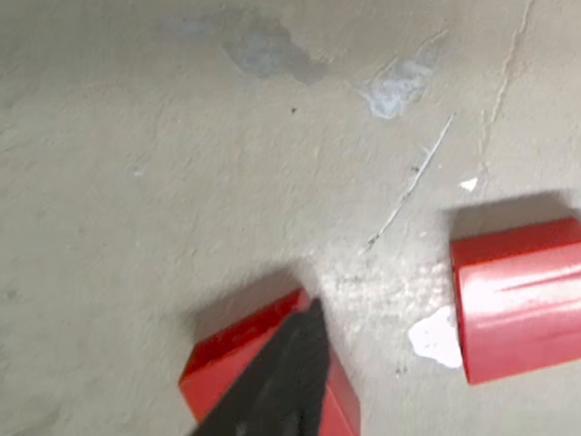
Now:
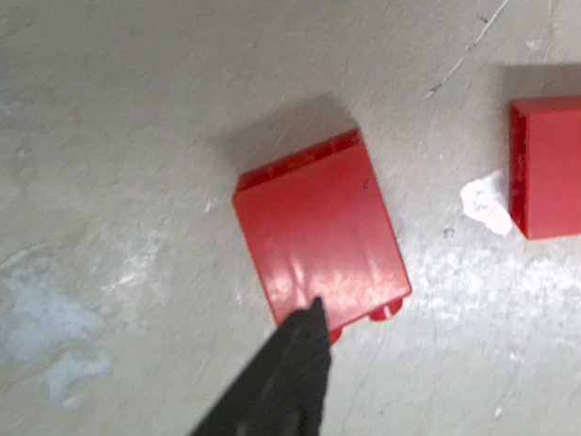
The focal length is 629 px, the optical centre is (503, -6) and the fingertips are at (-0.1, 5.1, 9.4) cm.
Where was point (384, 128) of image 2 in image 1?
[327, 283]
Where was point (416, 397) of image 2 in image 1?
out of view
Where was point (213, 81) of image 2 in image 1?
[160, 263]
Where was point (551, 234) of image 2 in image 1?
[492, 378]
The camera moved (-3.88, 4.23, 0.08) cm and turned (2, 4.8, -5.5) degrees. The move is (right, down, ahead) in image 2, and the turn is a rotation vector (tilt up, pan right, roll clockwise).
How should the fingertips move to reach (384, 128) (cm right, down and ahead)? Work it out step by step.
Same point in image 1: (327, 283)
Lens distortion: small
With the camera's turn undone = (327, 283) rotated by (-2, -4.8, 5.5) degrees = (236, 297)
Disparity in y = 297 - 128 = 169 px
Pixels from centre = 297 - (-6) = 303 px
Depth = (focal length · move down - pixels from centre · move ahead) / disparity = (629 · 4.23 - 303 · 0.08) / 169 = (2660.67 - 24.24) / 169 = 2636.43 / 169 = 15.6 cm
Right of the camera ≈ -3.0 cm
Down from the camera ≈ 3.1 cm
From the fingertips = (right, down, depth) - fingertips = (-3.0, 3.1, 15.6) - (-0.1, 5.1, 9.4) = (-2.9, -2.0, 6.2) cm
Between the fingers? no
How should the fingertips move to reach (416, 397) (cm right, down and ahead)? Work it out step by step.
Same point in image 1: out of view, so can't triangulate
Depth by eye ≈ 17.0 cm
Right of the camera ≈ -2.3 cm
Down from the camera ≈ 10.2 cm
From the fingertips = (right, down, depth) - fingertips = (-2.3, 10.2, 17.0) - (-0.1, 5.1, 9.4) = (-2.2, 5.1, 7.6) cm
Between the fingers? no
